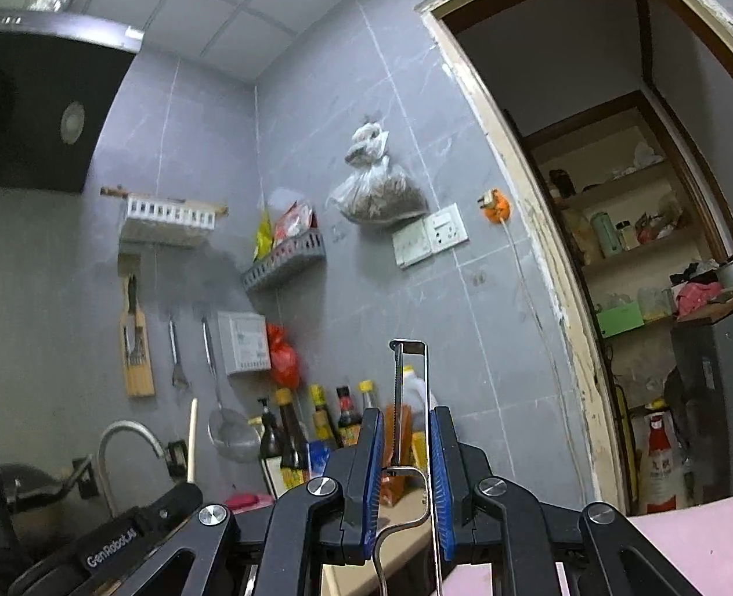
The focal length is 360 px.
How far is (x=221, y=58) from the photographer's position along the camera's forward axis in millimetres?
1144

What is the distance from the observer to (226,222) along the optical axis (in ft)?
3.35

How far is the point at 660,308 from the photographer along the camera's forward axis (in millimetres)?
1317

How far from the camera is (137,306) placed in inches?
28.43

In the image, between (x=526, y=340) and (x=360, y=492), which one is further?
(x=526, y=340)

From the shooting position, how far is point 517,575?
4.4 centimetres

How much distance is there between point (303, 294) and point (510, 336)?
0.58 m

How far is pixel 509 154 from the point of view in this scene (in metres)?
0.66

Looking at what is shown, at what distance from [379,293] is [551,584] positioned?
0.79m

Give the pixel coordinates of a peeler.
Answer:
[408,397]

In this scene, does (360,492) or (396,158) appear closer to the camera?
(360,492)

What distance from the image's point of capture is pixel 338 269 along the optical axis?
0.91 meters

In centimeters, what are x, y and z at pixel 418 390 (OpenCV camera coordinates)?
(9.9, 17.8, 66.5)

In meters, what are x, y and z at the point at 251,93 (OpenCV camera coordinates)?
(-0.512, -0.886, 1.306)

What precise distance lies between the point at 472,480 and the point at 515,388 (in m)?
0.61

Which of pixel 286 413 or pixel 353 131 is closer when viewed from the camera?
pixel 286 413

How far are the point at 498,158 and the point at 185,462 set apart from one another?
92.6 centimetres

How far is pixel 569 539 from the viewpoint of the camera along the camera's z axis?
0.178 feet
